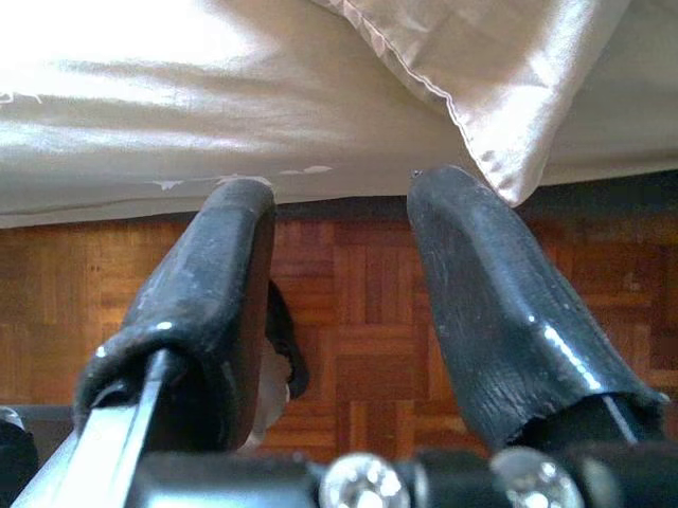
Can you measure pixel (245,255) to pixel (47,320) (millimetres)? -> 807 mm
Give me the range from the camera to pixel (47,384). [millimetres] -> 711 mm
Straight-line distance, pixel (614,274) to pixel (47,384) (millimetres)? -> 982 mm
